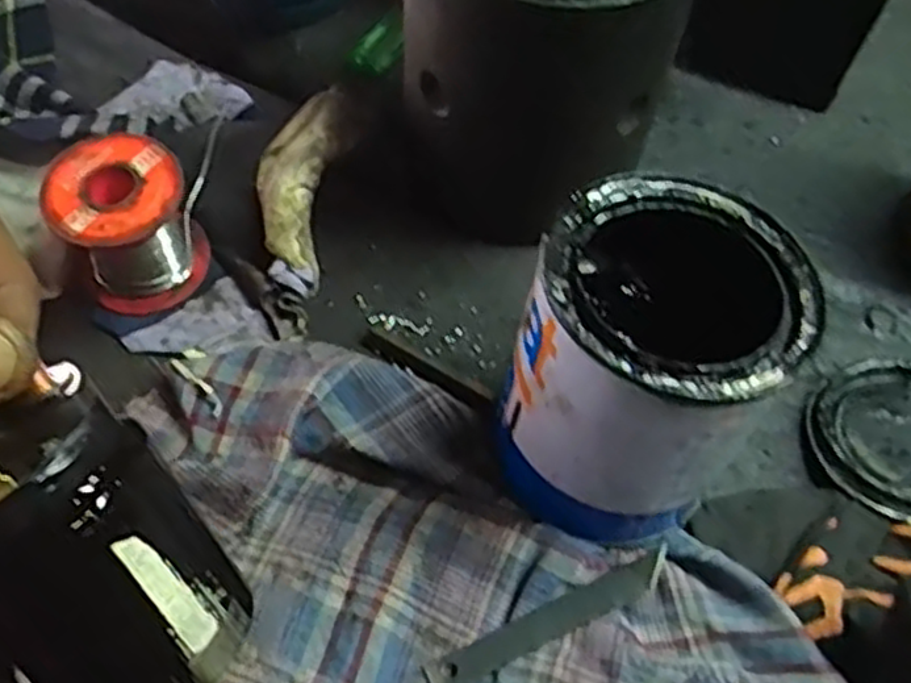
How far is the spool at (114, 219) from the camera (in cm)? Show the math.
Edge pixels: (87, 138), (154, 322)
True span ~ 8.0 cm
Span in the image = sqrt((154 - 87)**2 + (322 - 138)**2) = 196 px
Focal length ~ 880 px
Distance from the camera = focal length * true span / span in the image = 880 * 8.0 / 196 = 35.9 cm
